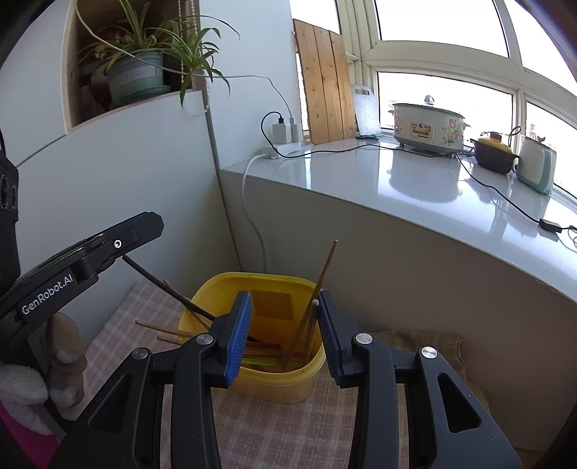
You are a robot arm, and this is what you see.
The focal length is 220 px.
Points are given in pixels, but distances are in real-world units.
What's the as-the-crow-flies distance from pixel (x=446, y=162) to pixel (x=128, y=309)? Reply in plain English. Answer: 86.5 centimeters
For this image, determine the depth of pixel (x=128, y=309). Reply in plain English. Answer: Roughly 37.0 centimeters from the viewpoint.
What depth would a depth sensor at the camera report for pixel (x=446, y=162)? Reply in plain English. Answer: Around 46.6 centimeters.
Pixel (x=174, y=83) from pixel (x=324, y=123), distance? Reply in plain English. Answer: The distance is about 47.0 centimeters.
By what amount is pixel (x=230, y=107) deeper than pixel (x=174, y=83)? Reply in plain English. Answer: Looks like 8.6 centimeters.
